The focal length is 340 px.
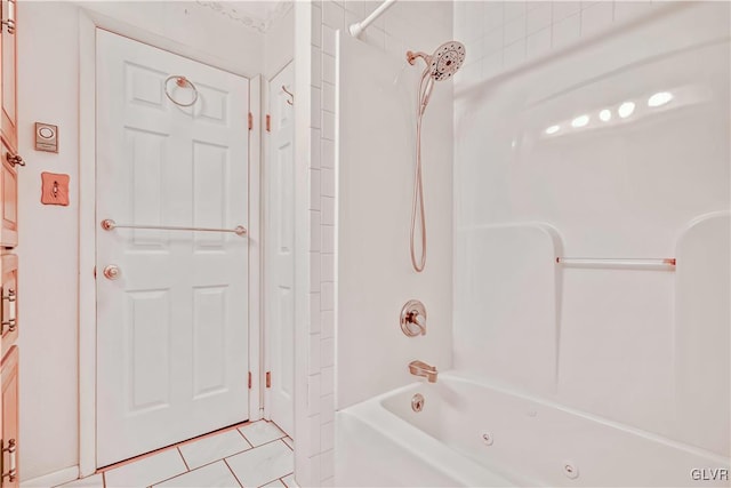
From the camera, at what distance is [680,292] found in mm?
1018

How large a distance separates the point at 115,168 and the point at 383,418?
1650 mm

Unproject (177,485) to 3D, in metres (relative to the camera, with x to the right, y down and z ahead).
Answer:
(-0.82, 1.05, 1.50)

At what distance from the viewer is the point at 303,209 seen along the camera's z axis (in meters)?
1.24

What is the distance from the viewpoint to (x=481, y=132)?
5.02 ft

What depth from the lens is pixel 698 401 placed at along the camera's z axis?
99 centimetres

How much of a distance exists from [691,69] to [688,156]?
0.26 m

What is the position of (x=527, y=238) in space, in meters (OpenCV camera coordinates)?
(0.64, -0.02, 1.37)

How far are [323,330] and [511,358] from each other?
78cm

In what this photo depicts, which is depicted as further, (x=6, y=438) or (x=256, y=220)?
(x=256, y=220)

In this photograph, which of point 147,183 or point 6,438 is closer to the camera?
point 6,438

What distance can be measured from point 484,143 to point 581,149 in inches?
15.4

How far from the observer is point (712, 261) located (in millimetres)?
966

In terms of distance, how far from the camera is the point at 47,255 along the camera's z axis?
1.46 metres

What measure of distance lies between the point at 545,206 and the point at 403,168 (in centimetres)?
57

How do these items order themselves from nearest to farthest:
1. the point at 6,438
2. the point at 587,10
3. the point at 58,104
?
the point at 6,438, the point at 587,10, the point at 58,104

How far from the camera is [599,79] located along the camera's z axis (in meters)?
1.20

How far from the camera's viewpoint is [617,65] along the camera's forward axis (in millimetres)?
1158

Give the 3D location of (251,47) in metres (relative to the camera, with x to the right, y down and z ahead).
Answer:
(-0.68, -1.18, 2.06)

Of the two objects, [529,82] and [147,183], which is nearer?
[529,82]

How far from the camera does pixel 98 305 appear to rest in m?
1.60

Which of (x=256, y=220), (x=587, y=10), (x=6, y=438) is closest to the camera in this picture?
(x=6, y=438)

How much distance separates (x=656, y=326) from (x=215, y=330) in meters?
1.97
